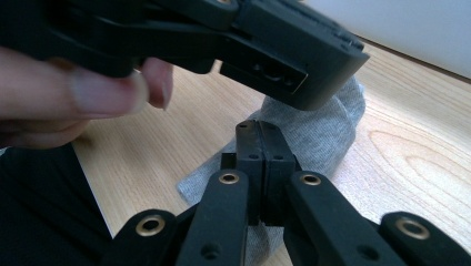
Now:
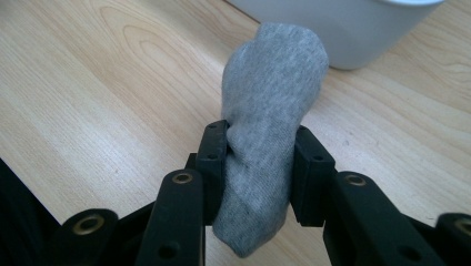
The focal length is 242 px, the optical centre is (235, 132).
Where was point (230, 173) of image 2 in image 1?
moved
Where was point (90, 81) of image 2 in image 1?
hidden
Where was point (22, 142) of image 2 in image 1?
out of view
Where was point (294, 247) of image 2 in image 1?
out of view
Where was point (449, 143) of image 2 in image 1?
out of view
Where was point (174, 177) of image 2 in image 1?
on the gripper
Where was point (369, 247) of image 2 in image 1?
on the gripper
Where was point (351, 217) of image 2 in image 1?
on the gripper
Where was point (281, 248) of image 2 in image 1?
out of view
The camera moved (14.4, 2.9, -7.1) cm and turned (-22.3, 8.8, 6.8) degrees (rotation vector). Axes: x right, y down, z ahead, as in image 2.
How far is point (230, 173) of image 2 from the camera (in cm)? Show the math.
In image 1: it moved, so can't triangulate
Depth ≈ 8.4 cm
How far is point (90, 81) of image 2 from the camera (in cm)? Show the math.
In image 1: hidden, so can't triangulate
Depth ≈ 19.4 cm
